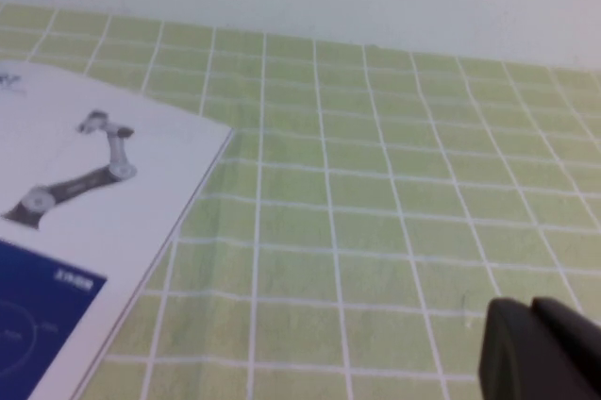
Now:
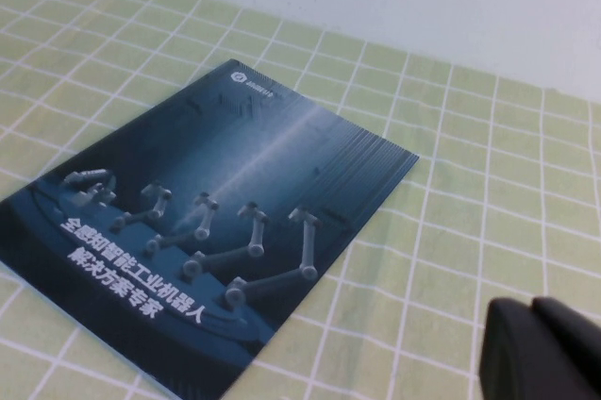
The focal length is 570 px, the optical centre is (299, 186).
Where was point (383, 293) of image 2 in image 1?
[223, 296]
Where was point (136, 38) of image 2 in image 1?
out of view
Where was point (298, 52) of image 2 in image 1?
[80, 41]
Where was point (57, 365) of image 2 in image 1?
out of view
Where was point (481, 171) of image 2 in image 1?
[316, 136]
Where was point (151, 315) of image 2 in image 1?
out of view
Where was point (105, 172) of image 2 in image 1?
out of view
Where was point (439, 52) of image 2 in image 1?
[248, 22]
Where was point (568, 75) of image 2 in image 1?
[385, 27]
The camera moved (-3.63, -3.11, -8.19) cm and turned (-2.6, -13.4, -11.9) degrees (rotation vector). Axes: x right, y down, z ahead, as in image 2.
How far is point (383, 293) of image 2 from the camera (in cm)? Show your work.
In image 1: (223, 296)
Lens distortion: small
With the camera's turn undone = (223, 296) rotated by (2.6, 13.4, 11.9) degrees = (338, 265)
Parallax in x = 338 − 383 = -45 px
Pixels from centre = 338 − 299 = 39 px
Depth = (focal length × move right − pixels from centre × move ahead) / parallax = (570 × (-3.63) − 39 × (-8.19)) / (-45) = (-2069.1 − (-319.41)) / (-45) = -1749.69 / (-45) = 38.9 cm
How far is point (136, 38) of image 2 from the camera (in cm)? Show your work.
In image 1: out of view, so can't triangulate
Estimated depth ≈ 56.1 cm
